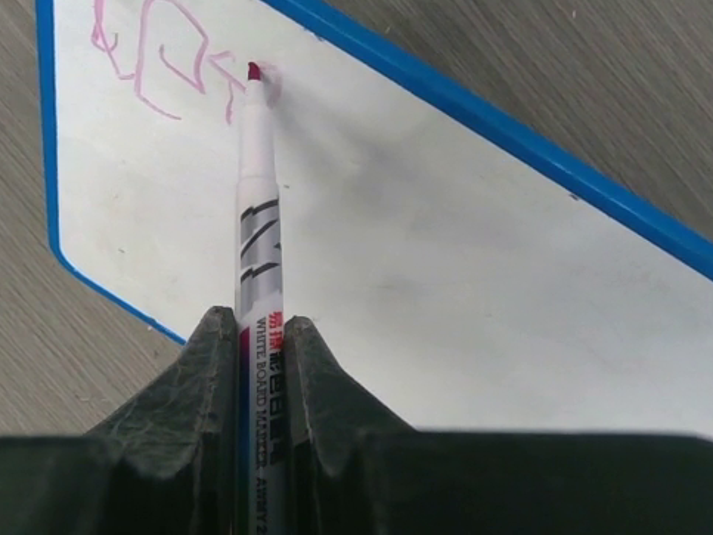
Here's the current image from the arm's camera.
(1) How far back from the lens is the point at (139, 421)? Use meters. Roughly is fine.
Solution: 0.08
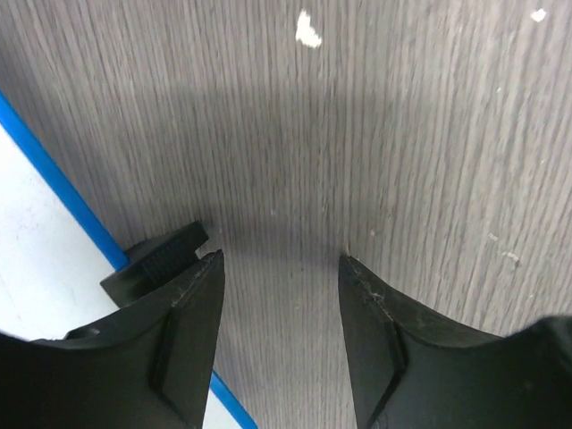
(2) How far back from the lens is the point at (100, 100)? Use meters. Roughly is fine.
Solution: 0.14
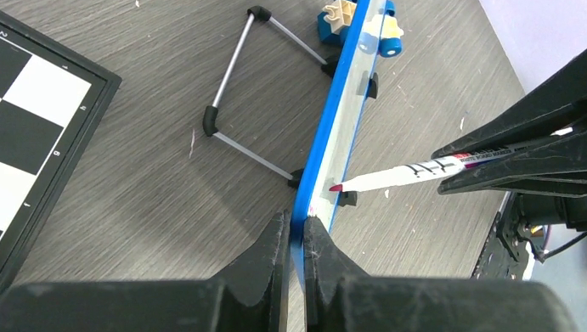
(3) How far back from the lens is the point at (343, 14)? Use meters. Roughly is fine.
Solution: 0.40
